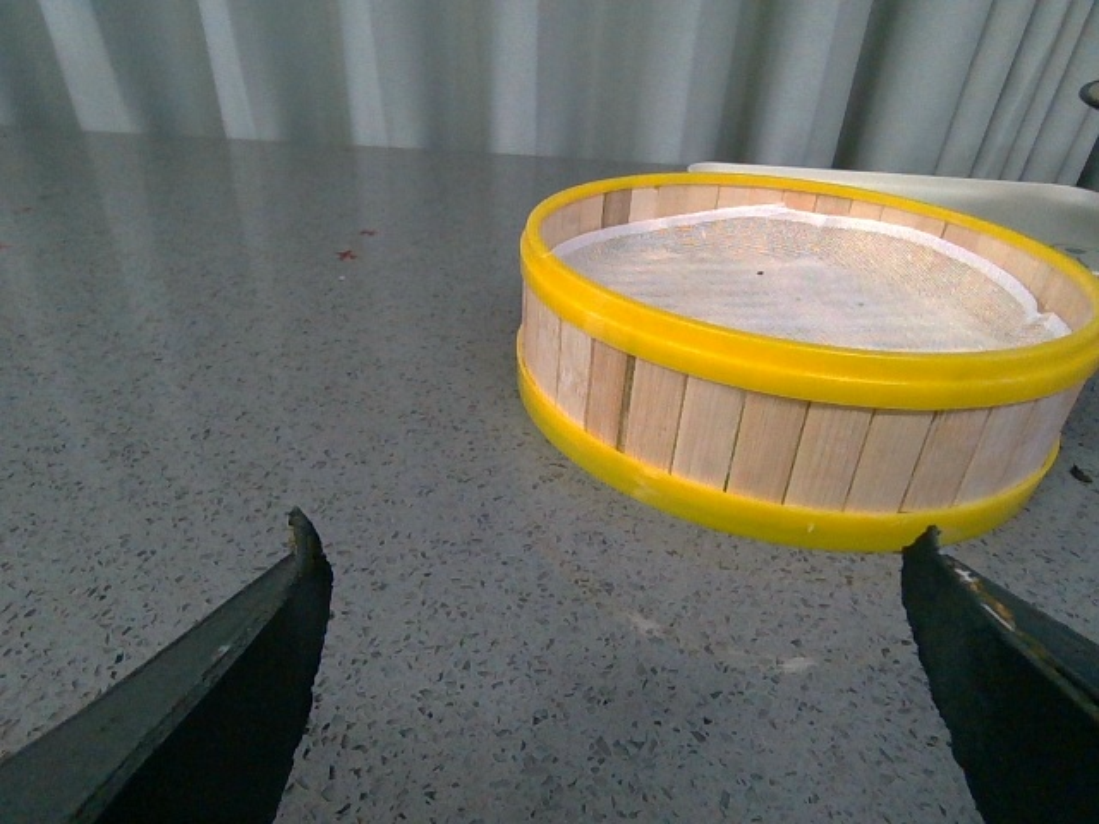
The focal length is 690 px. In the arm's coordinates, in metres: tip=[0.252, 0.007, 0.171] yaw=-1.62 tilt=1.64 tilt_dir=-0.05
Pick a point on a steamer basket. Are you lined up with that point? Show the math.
Steamer basket: at (806, 428)
Where the gripper would land if lowered vertically: below the picture
Error right in the picture ≈ 0.066 m
Error up in the picture ≈ 0.092 m
Picture right, in the arm's axes = (cos(yaw), sin(yaw)) = (cos(-1.62), sin(-1.62)) = (-0.049, -0.999)
Picture up, in the arm's axes = (-sin(yaw), cos(yaw)) = (0.999, -0.049)
Move = error right · picture right + error up · picture up = 0.066 · (-0.049, -0.999) + 0.092 · (0.999, -0.049) = (0.089, -0.070) m
Goal = tip + move = (0.252, 0.007) + (0.089, -0.070) = (0.341, -0.063) m
Length of the move = √(0.089² + (-0.070)²) = 0.113 m
Lined up (within 0.02 m)? 0.113 ≥ 0.02, so no
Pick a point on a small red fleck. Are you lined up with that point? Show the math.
Small red fleck: at (346, 254)
Where the gripper would land if lowered vertically: below the picture
Error right in the picture ≈ -0.133 m
Error up in the picture ≈ 0.351 m
Picture right, in the arm's axes = (cos(yaw), sin(yaw)) = (cos(-1.62), sin(-1.62)) = (-0.049, -0.999)
Picture up, in the arm's axes = (-sin(yaw), cos(yaw)) = (0.999, -0.049)
Move = error right · picture right + error up · picture up = -0.133 · (-0.049, -0.999) + 0.351 · (0.999, -0.049) = (0.357, 0.116) m
Goal = tip + move = (0.252, 0.007) + (0.357, 0.116) = (0.609, 0.123) m
Length of the move = √(0.357² + 0.116²) = 0.375 m
Lined up (within 0.02 m)? 0.375 ≥ 0.02, so no
